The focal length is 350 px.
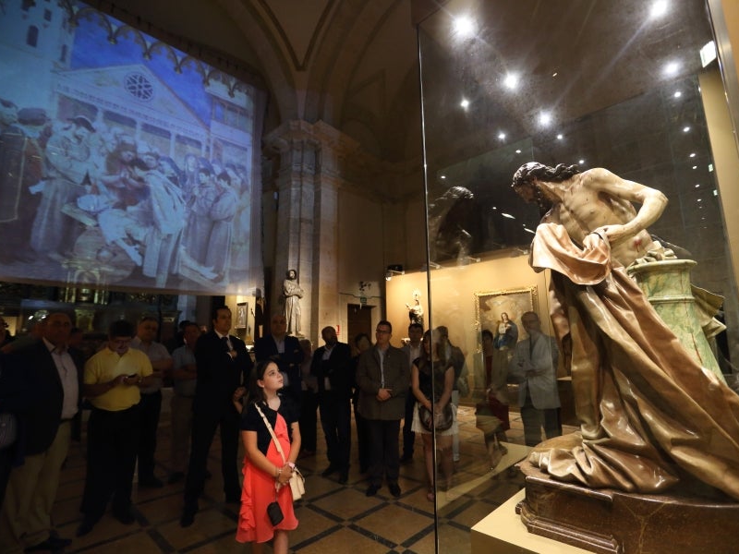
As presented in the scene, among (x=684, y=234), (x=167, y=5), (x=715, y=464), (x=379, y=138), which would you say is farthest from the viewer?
(x=379, y=138)

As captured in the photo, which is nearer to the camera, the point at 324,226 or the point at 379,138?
the point at 324,226

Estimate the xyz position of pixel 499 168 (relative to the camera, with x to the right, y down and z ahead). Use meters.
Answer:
(1.12, -0.93, 2.97)

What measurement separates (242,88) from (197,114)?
1570mm

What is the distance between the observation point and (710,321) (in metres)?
1.76

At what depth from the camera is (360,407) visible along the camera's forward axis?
11.3ft

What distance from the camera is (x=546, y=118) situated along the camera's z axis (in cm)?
289

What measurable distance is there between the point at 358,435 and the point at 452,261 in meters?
2.38

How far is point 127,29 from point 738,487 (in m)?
9.62

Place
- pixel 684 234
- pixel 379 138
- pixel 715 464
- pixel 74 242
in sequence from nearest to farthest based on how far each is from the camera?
pixel 715 464 → pixel 684 234 → pixel 74 242 → pixel 379 138

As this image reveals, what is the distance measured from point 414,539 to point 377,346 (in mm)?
1546

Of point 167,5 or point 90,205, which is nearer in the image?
point 90,205

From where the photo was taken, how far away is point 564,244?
1.69m

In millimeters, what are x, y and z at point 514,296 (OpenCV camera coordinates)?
(1271, 172, 3013)

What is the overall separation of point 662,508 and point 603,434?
31 cm

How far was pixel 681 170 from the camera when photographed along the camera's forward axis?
2.33 meters

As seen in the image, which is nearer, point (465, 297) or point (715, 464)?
point (715, 464)

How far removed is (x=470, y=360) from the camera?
2.60m

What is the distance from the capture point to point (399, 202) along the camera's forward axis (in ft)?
36.6

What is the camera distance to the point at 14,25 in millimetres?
5509

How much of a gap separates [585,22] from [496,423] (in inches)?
125

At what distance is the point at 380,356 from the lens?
341 cm

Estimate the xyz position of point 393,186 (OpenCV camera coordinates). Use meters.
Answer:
(0.77, -2.92, 11.27)
